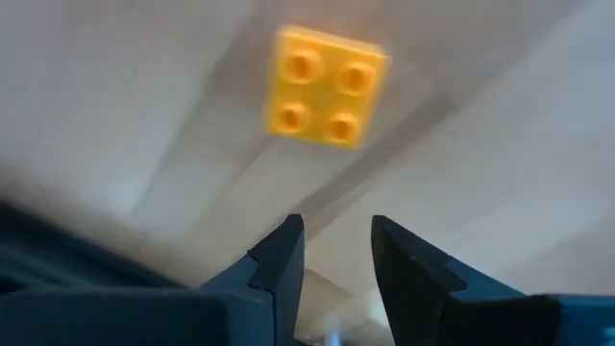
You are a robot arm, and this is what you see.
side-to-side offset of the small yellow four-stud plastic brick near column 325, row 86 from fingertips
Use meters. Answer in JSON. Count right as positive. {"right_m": -0.006}
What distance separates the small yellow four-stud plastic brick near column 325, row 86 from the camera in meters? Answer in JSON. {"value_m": 0.093}
